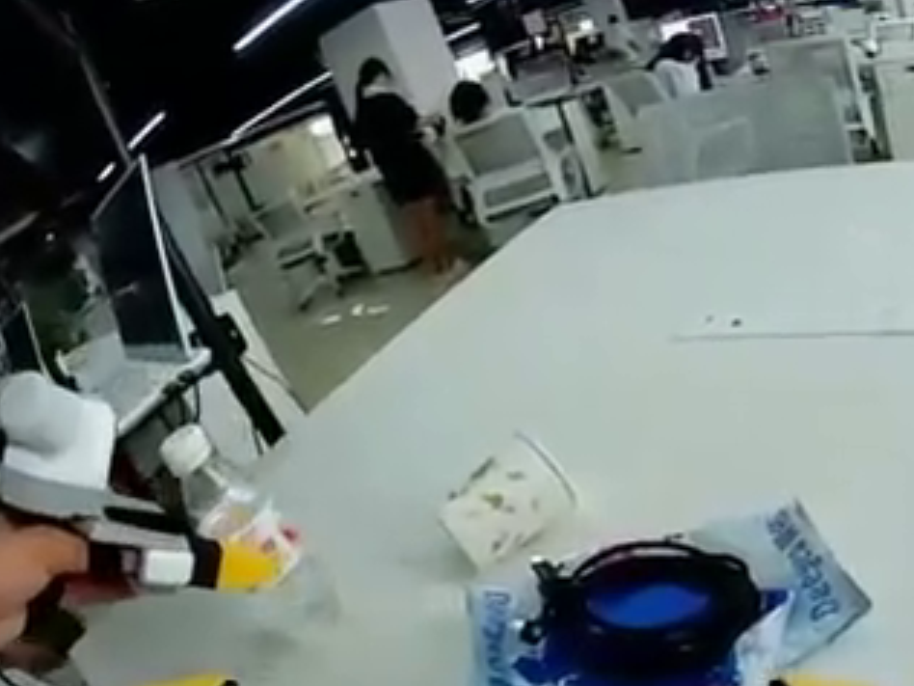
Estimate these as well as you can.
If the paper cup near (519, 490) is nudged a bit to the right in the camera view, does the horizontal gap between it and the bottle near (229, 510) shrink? no
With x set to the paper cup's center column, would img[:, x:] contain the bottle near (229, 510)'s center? no
